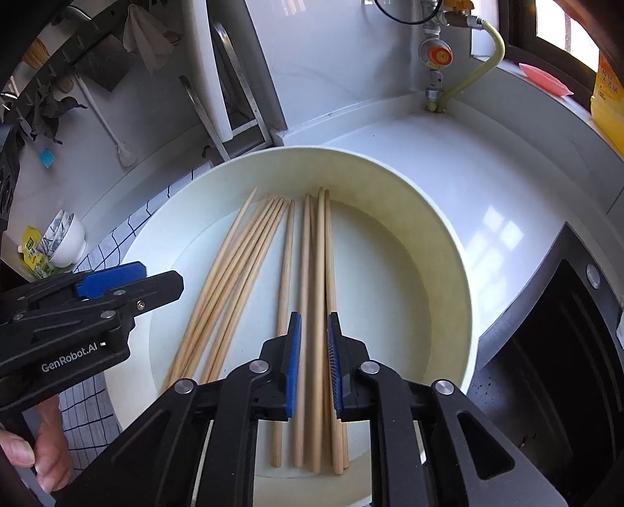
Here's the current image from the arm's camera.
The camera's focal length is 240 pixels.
When the spot at (x=196, y=131) and the spot at (x=322, y=68) are compared by distance to the camera, the closer is the spot at (x=322, y=68).
The spot at (x=163, y=234) lies at roughly 9 inches from the camera.
Judging by eye, the spot at (x=448, y=93) is 11 inches from the camera.
